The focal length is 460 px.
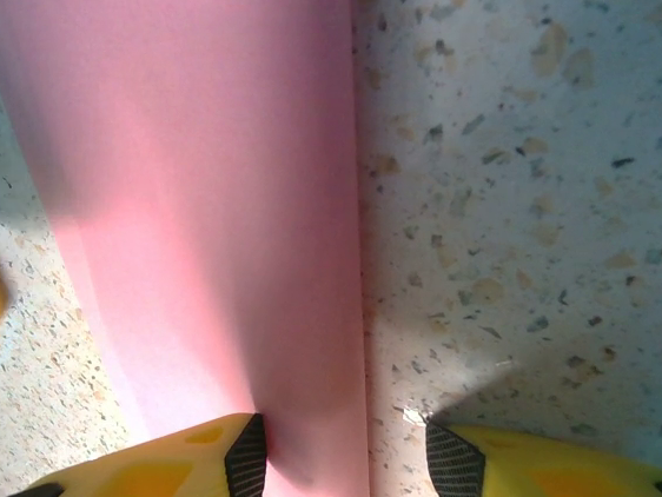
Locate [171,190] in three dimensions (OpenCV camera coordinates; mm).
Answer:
(-30, -11, 89)

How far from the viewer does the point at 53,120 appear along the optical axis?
10.3cm

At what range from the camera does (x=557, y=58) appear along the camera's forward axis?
0.053 m

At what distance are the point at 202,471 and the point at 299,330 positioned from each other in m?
0.028

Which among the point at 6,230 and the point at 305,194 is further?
the point at 6,230

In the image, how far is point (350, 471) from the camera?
9.9 centimetres

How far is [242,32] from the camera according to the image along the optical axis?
0.067m

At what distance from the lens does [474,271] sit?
0.070m

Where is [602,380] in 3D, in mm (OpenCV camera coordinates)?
(41, 20, 67)

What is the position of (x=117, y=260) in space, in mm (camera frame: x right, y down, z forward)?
(-51, 3, 113)

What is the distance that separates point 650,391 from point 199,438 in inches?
2.80

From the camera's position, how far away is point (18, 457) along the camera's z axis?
0.782 ft

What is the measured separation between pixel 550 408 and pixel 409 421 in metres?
0.028

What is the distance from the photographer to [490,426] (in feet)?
0.263

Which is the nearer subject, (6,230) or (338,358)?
(338,358)

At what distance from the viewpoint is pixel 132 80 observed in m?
0.084

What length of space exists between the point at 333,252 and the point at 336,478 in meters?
0.055

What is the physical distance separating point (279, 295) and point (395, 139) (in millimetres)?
35

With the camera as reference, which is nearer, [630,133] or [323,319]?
[630,133]

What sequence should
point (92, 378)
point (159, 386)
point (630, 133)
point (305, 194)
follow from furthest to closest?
point (92, 378) > point (159, 386) > point (305, 194) > point (630, 133)

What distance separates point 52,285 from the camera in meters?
0.138

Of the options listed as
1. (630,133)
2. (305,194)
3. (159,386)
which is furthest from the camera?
(159,386)

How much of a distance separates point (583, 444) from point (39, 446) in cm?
23.3
